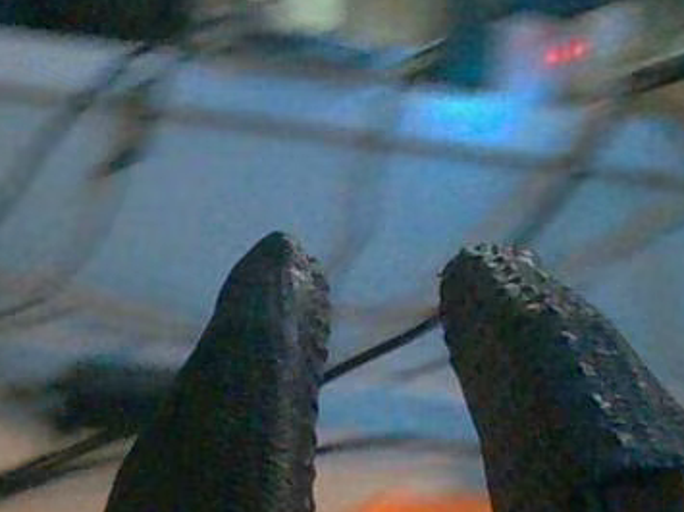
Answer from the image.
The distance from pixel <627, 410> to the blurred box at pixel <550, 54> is 19.7 in.
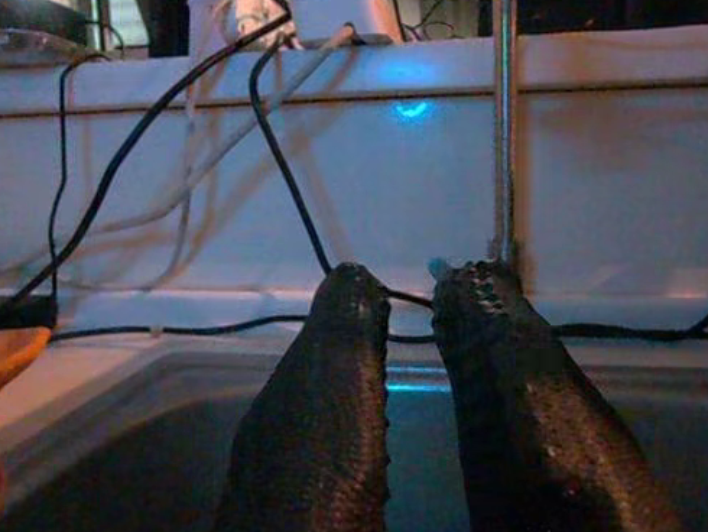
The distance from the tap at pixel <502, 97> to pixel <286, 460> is 14.4 in.
